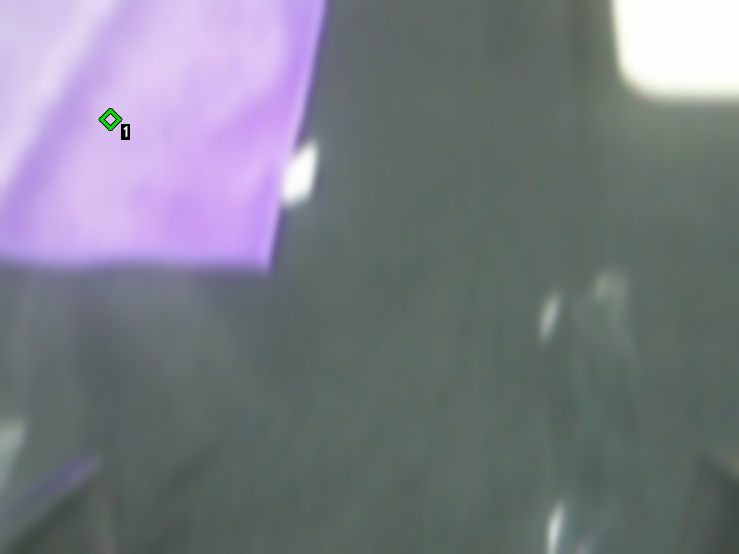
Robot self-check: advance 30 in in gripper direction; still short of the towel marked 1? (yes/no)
no
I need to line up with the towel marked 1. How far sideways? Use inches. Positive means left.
+6.7
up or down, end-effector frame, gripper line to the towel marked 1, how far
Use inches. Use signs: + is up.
+0.7
